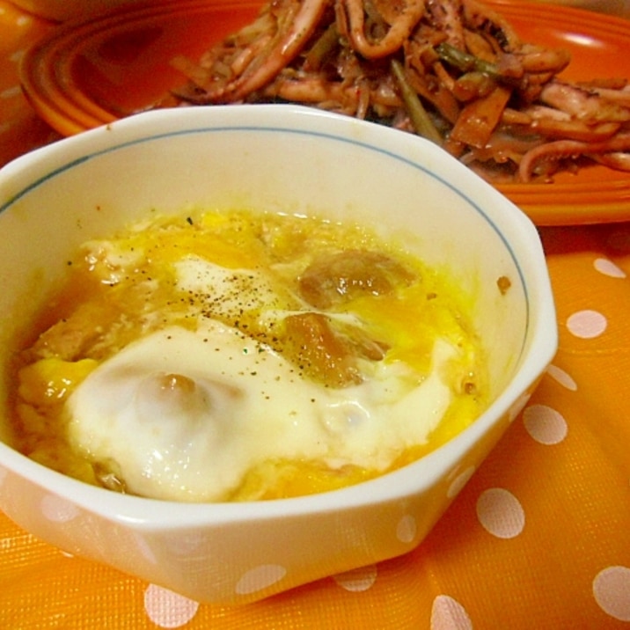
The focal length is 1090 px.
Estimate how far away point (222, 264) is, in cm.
28.0
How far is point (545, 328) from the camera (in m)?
0.214
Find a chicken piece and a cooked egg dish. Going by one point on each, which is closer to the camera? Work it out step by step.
Chicken piece: pixel (351, 277), depth ≈ 27.4 cm
Cooked egg dish: pixel (245, 359), depth ≈ 24.6 cm
Depths: 24.6 < 27.4
Answer: cooked egg dish
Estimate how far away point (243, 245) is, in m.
0.290
